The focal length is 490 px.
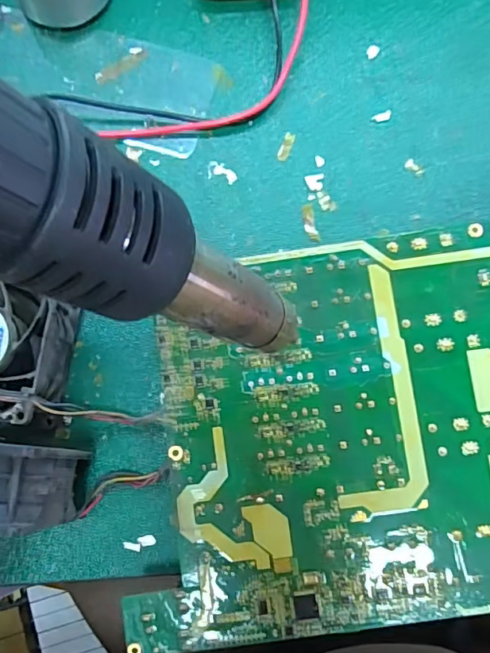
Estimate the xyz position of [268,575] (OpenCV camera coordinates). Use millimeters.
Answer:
(12, 124, 225)

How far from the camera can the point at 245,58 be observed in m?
0.347

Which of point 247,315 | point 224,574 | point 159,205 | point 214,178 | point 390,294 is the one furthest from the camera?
point 214,178

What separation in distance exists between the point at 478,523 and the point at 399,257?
0.142 meters

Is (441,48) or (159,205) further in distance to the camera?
(441,48)

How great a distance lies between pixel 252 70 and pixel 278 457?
250 millimetres

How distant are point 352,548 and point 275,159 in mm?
238

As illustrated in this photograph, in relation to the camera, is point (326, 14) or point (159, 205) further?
point (326, 14)

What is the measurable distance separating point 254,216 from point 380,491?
0.181m

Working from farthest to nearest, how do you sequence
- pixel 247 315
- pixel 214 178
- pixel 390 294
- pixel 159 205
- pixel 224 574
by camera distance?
pixel 214 178, pixel 390 294, pixel 224 574, pixel 247 315, pixel 159 205

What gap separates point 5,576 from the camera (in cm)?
26.7

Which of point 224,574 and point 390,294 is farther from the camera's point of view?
point 390,294

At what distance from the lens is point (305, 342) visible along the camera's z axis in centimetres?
25.7

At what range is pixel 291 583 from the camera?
224 mm

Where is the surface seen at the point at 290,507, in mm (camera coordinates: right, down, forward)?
(23, 92, 234)

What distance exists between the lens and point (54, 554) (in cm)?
26.8

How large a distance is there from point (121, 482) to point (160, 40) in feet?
0.943

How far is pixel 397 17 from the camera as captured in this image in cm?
35.1

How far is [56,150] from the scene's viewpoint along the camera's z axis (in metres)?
0.095

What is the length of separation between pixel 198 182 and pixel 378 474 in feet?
0.685

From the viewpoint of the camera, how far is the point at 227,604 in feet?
0.727

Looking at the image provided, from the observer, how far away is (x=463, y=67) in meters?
0.340

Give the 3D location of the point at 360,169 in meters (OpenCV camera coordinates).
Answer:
(0.073, -0.094, 0.323)
